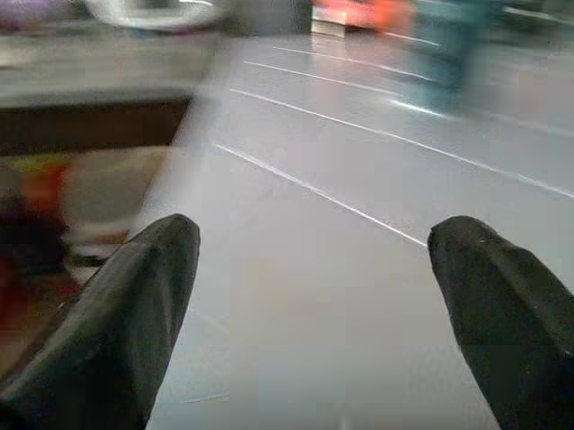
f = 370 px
What depth does the camera see pixel (470, 155) at? 27.1 centimetres
What margin of depth does pixel (226, 149) have over pixel (487, 339)? 23.5 centimetres
Please give distance of pixel (149, 380) from pixel (487, 339). 6.9 centimetres
Quick sanity check: pixel (176, 323) more than 18 centimetres out from the camera? True or false? False
Tell me the distance between pixel (502, 266) and pixel (470, 155). 22.6 centimetres
Tell me how much more distant pixel (241, 256) is than pixel (149, 380). 11.4 centimetres
Looking at this photo, what's the depth of pixel (502, 266)? 7.2 centimetres
